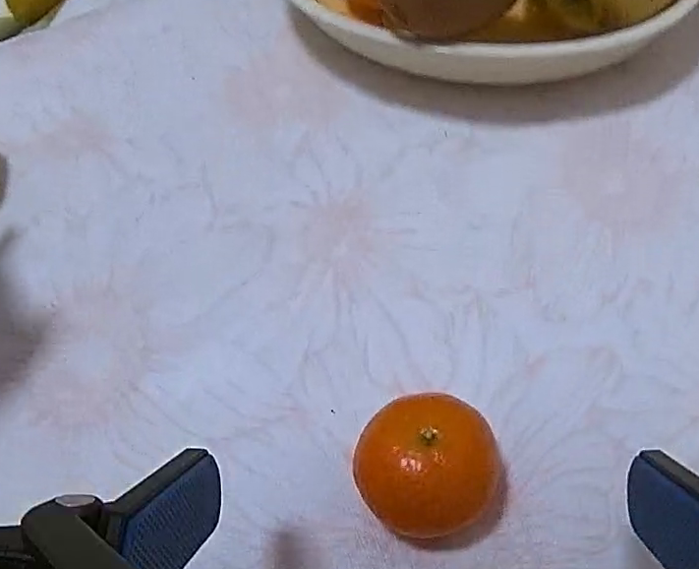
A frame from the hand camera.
In camera coordinates, point column 472, row 548 has a depth of 19 cm.
In this image, the depth of point column 89, row 440 is roughly 22 cm.
Point column 88, row 326 lies at a distance from point column 439, row 326 of about 12 cm.
Along the camera's viewing axis, point column 439, row 326 is 23 cm out.
Along the camera's viewing axis, point column 450, row 188 is 26 cm out.
Checking point column 88, row 326 against point column 498, row 452, the one with less depth is point column 498, row 452.
A string stretched from point column 472, row 548 to point column 450, row 188 would measure 13 cm.
The camera is separated from point column 522, row 565 by 18 cm.
